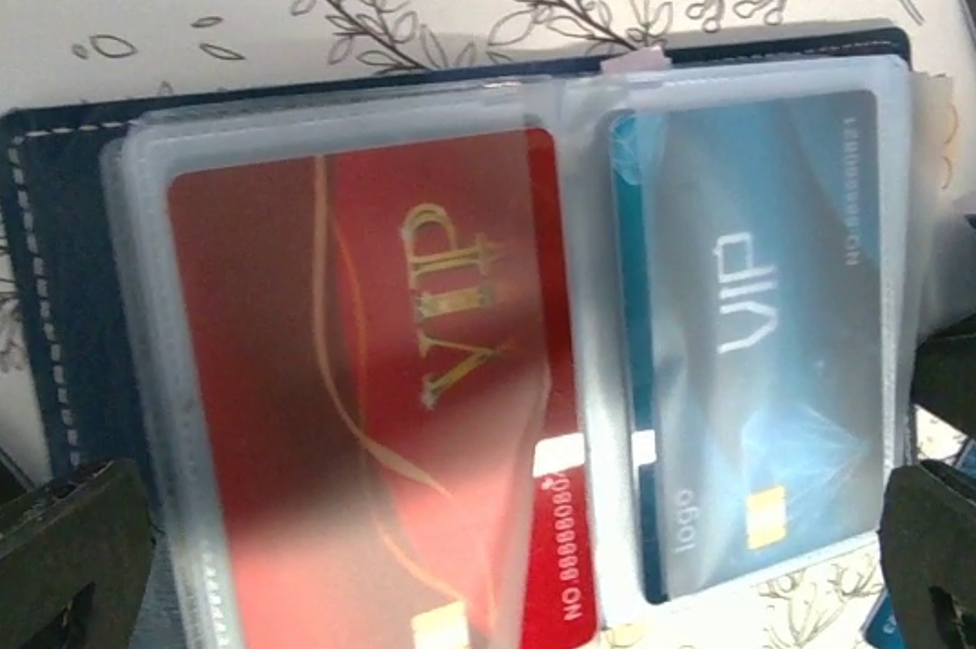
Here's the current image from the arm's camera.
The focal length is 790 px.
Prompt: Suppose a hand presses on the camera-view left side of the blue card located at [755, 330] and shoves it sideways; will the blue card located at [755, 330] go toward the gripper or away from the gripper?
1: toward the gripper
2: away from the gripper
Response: 2

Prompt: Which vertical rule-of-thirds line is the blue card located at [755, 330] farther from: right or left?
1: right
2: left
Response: 2

